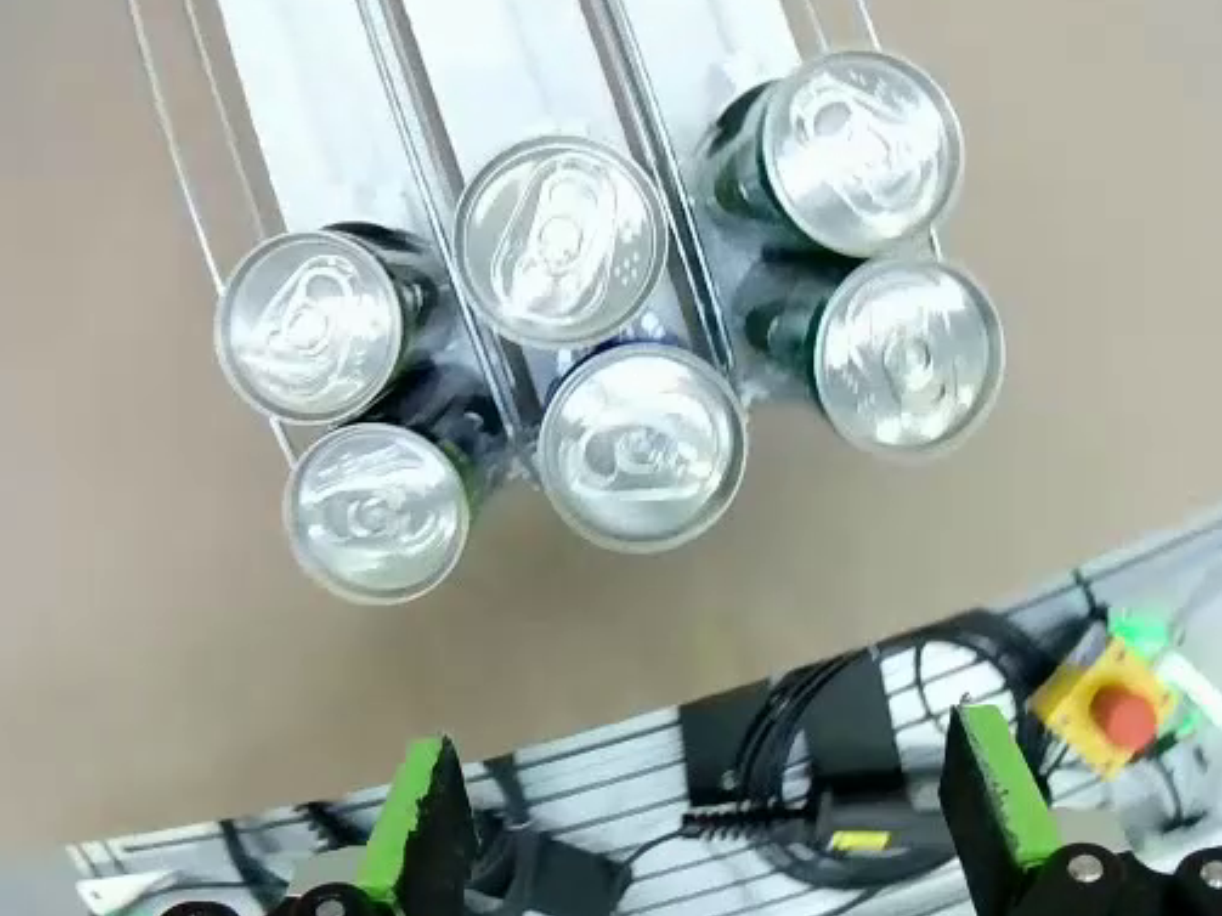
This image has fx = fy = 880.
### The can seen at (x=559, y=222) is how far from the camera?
0.200 m.

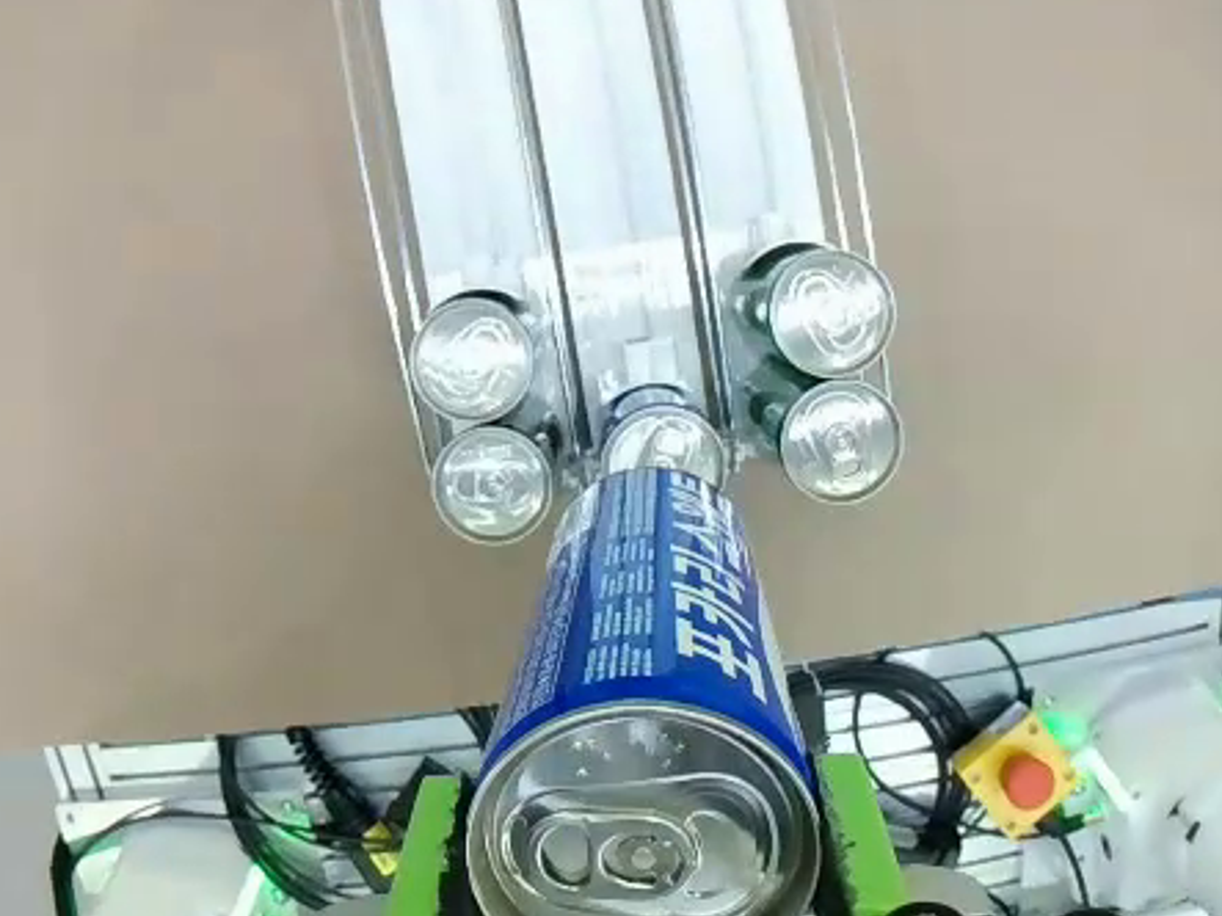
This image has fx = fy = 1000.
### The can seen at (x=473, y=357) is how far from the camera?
0.411 m.

